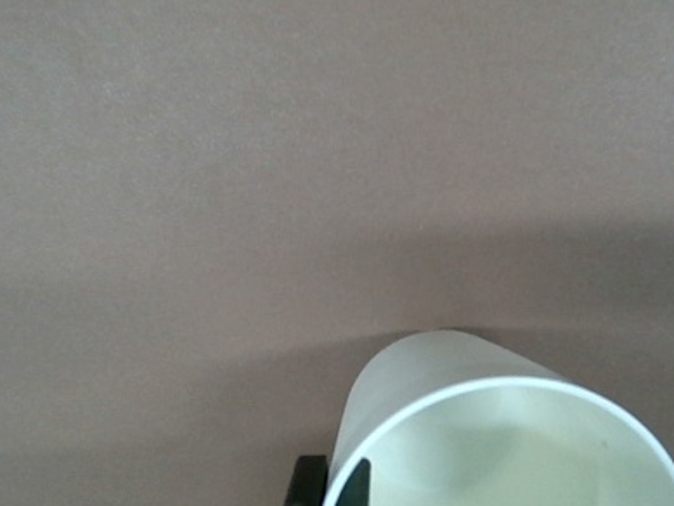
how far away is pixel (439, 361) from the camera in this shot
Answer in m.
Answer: Depth: 0.171 m.
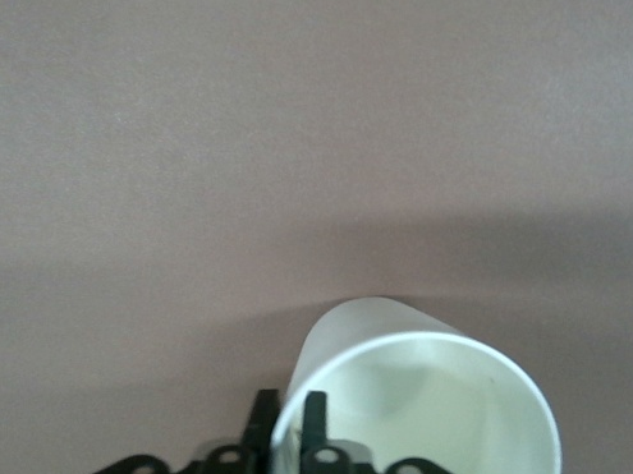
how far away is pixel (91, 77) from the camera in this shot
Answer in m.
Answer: Depth: 0.201 m.
